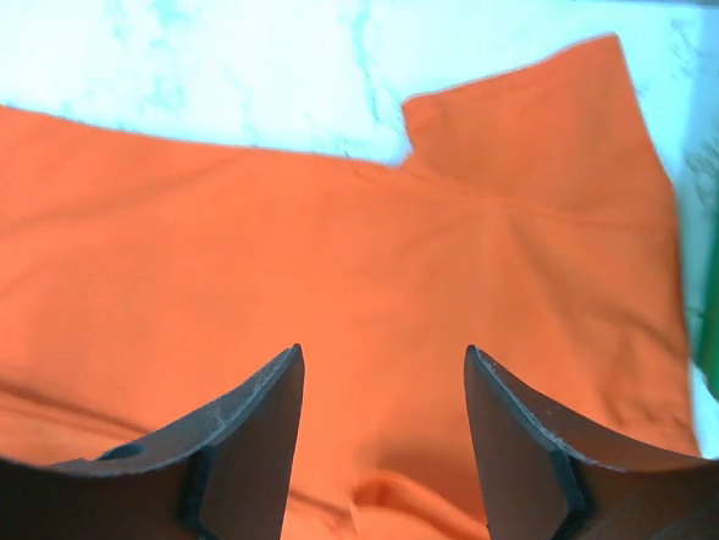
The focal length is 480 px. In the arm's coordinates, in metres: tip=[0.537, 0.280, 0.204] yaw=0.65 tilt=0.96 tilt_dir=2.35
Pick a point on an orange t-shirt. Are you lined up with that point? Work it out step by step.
Orange t-shirt: at (166, 263)
Spot straight below the gripper: (432, 346)
Error right in the picture ≈ -0.204 m
Error up in the picture ≈ 0.065 m
Picture right, in the arm's axes = (cos(yaw), sin(yaw)) = (cos(0.65), sin(0.65)) = (0.796, 0.605)
Picture up, in the arm's axes = (-sin(yaw), cos(yaw)) = (-0.605, 0.796)
Move = error right * picture right + error up * picture up = -0.204 * (0.796, 0.605) + 0.065 * (-0.605, 0.796) = (-0.202, -0.072) m
New position = tip + move = (0.537, 0.280) + (-0.202, -0.072) = (0.335, 0.208) m
Length of the move = sqrt((-0.202)^2 + (-0.072)^2) = 0.214 m
Lined up (within 0.02 m)? 0.214 >= 0.02, so no
